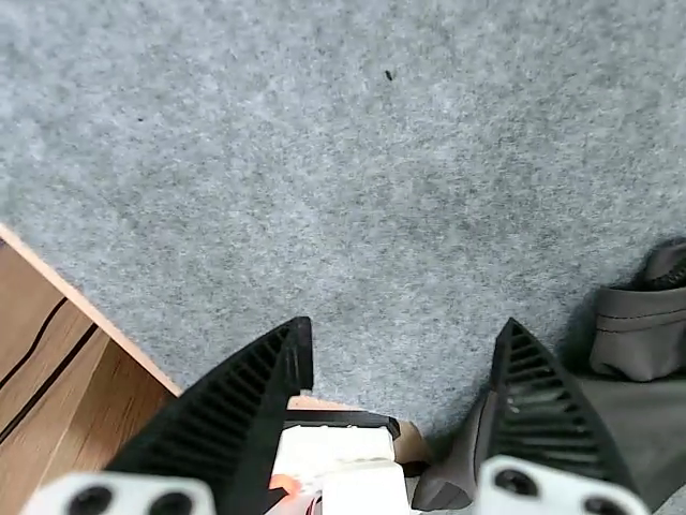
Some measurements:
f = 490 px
Tell me: the point at (x=103, y=279) or the point at (x=357, y=26), which is nearer the camera?
The point at (x=357, y=26)
Compare the depth of the point at (x=206, y=219) and the point at (x=555, y=59); which is closer to the camera?
The point at (x=555, y=59)
Find the depth of the point at (x=502, y=468).
7.6 cm
Guess how far the point at (x=656, y=130) is from the lens.
17.2 cm
For this image, determine the depth of the point at (x=582, y=159).
17.8 cm
Please determine how far apart the point at (x=656, y=130) and the point at (x=103, y=279) are.
21.7 cm
